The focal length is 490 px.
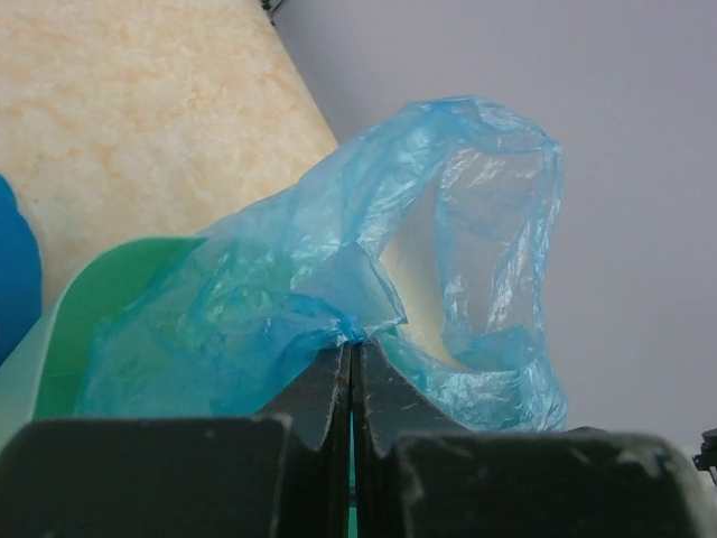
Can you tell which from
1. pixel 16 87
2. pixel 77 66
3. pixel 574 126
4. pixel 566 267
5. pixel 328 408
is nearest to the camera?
pixel 328 408

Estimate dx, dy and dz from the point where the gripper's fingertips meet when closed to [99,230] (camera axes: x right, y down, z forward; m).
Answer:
(-0.250, -0.057, 0.315)

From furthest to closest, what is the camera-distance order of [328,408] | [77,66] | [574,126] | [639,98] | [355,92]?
1. [355,92]
2. [574,126]
3. [639,98]
4. [77,66]
5. [328,408]

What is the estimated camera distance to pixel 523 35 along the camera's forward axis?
2.177ft

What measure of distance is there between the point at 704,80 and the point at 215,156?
60.2 cm

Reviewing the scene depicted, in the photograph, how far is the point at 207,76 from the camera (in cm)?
63.4

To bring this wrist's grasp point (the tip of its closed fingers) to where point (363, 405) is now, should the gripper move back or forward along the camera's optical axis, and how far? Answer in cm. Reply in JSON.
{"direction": "back", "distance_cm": 6.2}

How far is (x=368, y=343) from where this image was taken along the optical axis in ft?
0.42

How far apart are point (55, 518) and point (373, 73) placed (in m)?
0.84

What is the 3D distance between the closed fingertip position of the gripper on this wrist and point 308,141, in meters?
0.64

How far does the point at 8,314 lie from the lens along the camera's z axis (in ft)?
1.16

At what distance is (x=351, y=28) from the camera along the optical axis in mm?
786

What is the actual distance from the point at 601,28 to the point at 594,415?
0.60 metres

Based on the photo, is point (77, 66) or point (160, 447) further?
point (77, 66)

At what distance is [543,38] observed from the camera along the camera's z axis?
0.65 meters

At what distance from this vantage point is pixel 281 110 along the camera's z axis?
0.72m

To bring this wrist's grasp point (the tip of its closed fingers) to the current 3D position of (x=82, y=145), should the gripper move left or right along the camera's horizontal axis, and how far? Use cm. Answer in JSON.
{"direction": "left", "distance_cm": 27.6}

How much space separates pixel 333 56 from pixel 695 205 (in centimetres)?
58.9

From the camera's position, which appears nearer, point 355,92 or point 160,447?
point 160,447

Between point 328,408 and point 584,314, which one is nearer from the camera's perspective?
point 328,408

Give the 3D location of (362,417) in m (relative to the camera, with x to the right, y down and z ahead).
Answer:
(0.001, 0.025, 0.080)

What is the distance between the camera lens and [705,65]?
1.896 feet

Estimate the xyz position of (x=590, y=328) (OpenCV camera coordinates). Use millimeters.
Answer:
(368, 95, 770)

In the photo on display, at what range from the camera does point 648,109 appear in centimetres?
62.4

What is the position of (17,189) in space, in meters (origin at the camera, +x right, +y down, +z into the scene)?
(-0.303, -0.070, 0.421)

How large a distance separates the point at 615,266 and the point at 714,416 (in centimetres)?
27.0

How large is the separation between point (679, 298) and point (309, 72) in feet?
2.26
